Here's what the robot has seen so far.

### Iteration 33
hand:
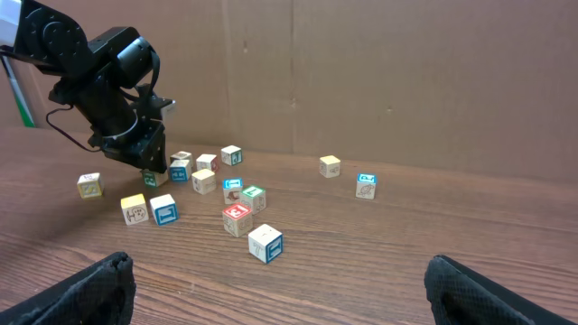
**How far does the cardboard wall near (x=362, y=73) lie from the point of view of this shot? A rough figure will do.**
approximately 55 cm


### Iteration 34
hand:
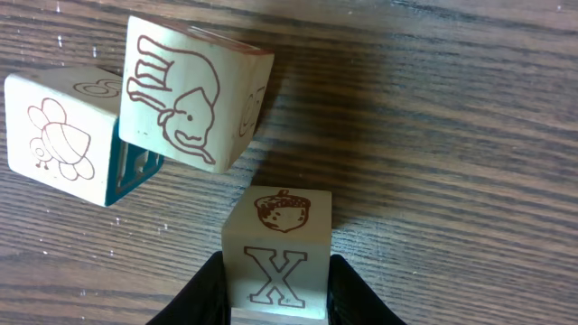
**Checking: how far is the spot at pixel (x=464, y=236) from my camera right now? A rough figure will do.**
approximately 10 cm

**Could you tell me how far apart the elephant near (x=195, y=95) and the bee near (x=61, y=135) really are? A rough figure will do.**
approximately 4 cm

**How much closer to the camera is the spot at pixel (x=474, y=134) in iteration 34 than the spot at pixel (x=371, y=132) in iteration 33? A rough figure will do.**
50 cm

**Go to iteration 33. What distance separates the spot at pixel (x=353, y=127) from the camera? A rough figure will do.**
approximately 60 cm


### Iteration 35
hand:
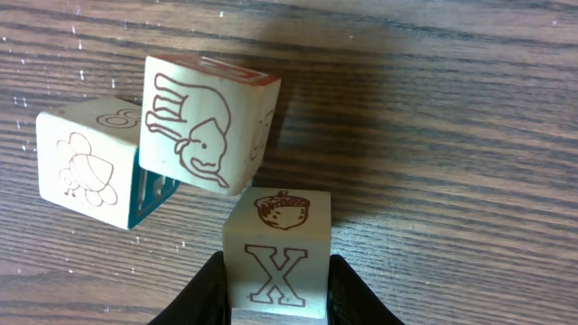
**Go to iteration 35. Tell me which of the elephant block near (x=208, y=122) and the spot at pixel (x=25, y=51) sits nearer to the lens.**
the elephant block near (x=208, y=122)

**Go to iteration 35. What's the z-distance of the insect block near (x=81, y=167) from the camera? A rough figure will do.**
approximately 8 cm

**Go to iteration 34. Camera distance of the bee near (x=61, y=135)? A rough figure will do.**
approximately 8 cm

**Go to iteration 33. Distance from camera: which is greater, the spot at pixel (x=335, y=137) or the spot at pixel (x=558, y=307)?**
the spot at pixel (x=335, y=137)

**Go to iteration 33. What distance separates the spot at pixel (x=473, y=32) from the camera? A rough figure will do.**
approximately 48 cm

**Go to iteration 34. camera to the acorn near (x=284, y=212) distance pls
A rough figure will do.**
approximately 9 cm

